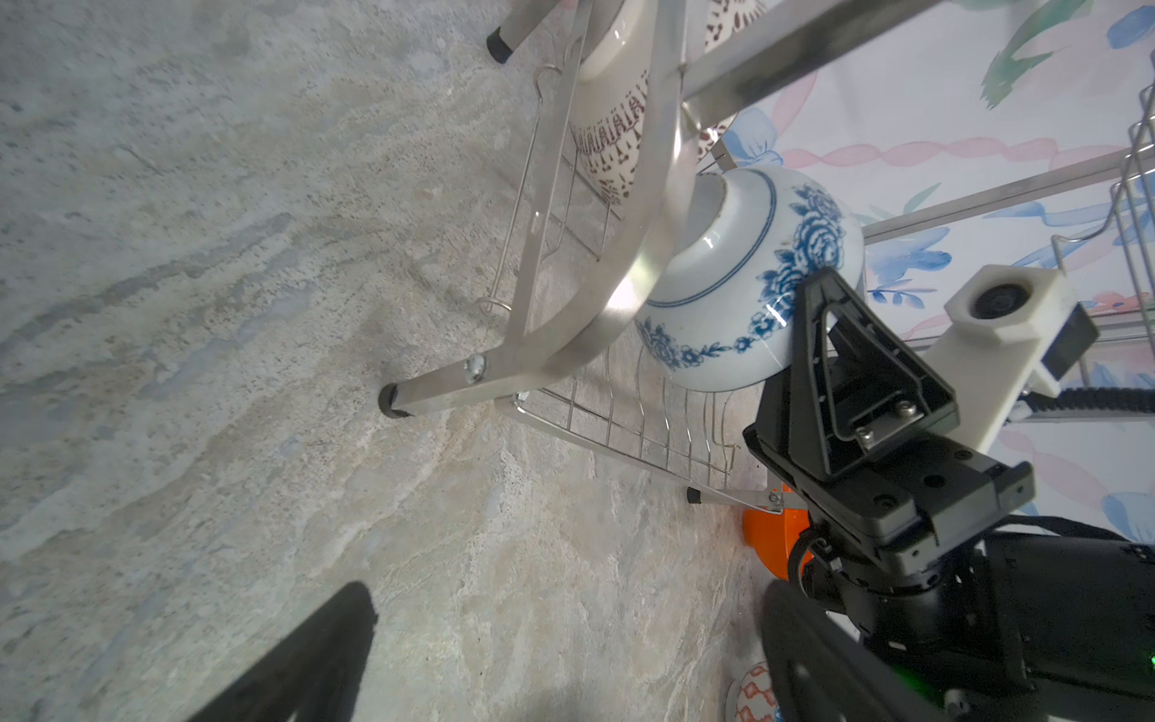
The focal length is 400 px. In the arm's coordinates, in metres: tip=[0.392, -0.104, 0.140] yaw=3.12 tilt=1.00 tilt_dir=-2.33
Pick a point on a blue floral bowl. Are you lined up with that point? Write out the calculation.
Blue floral bowl: at (737, 275)
Going straight down, the gripper lands at: (364, 531)
Offset right in the picture ~ 0.086 m
Offset up in the picture ~ 0.099 m
Picture right, in the arm's axes = (cos(yaw), sin(yaw)) = (cos(3.12), sin(3.12)) = (-1.000, 0.022)
Picture up, in the arm's axes = (-sin(yaw), cos(yaw)) = (-0.022, -1.000)
Move = offset right * picture right + offset up * picture up = 0.086 * (-1.000, 0.022) + 0.099 * (-0.022, -1.000) = (-0.088, -0.097) m
Target = tip + move = (0.392, -0.104) + (-0.088, -0.097) = (0.304, -0.201) m
Length of the move = sqrt((-0.088)**2 + (-0.097)**2) = 0.131 m
Lined up (within 0.02 m)? 0.131 >= 0.02, so no
